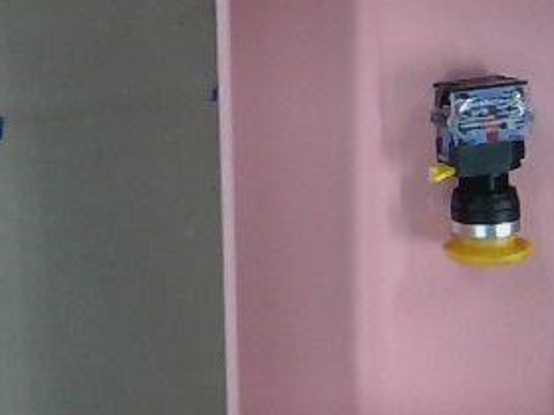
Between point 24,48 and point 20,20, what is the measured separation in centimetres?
1.2

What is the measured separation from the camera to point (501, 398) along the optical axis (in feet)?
1.51

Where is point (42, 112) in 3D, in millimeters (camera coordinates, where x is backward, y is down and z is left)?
(-396, -42, 103)

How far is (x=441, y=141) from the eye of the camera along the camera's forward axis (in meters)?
0.40

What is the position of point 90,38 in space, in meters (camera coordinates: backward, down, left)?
(-0.390, -0.073, 0.081)

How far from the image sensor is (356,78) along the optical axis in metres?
0.41

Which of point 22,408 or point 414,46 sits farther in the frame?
point 22,408

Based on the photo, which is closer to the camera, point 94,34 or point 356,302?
point 94,34

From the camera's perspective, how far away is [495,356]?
454mm

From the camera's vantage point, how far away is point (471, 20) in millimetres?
407

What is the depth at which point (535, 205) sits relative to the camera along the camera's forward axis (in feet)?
1.43

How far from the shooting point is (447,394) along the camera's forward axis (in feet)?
1.50

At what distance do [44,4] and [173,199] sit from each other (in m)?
0.10

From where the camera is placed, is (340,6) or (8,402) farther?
(8,402)

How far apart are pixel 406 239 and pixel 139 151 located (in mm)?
128

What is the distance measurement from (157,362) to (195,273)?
47 millimetres

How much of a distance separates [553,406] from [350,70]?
0.19m

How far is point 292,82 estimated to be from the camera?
40.3 cm

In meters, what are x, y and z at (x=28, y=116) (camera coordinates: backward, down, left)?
(-0.396, -0.040, 0.109)

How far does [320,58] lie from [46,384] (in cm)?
19.8

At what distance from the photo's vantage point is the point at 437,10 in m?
0.40
